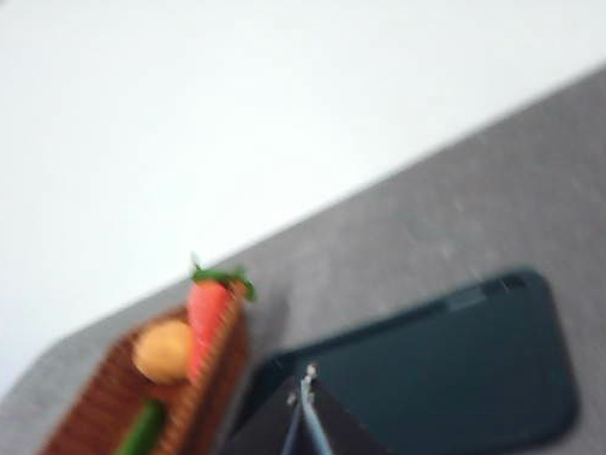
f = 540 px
tool tip to the tray @ <449, 374>, distance please
In mm, please. Roughly is fine.
approx. 275 mm
Which direction and how far sideways to align the fingertips with the pepper @ <130, 451>? In mm, please. Roughly is fine.
left 149 mm
How far forward, along the gripper's axis, is the pepper @ <130, 451> from the tips of the jaws? In mm, please. Roughly is fine.
approx. 284 mm
